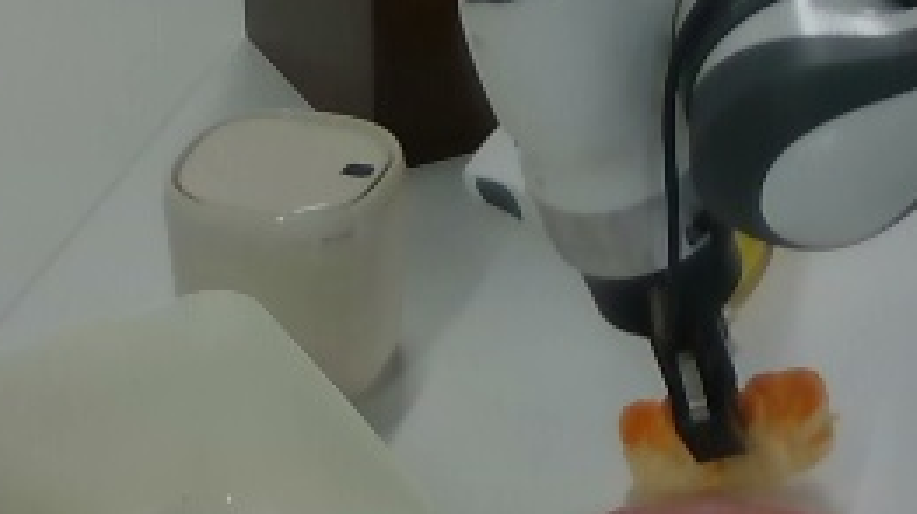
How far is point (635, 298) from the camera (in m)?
1.01
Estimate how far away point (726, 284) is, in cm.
102.2
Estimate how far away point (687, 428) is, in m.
1.05
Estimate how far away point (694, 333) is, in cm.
103.1
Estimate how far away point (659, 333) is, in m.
1.03
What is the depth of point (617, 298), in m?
1.02
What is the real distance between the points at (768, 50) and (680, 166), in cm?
11.8
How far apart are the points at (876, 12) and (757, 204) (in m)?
0.09
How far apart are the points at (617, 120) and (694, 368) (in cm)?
17.6
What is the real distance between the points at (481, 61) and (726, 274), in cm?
18.3
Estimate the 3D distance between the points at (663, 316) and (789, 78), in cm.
21.7
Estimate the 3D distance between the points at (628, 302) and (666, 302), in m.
0.02
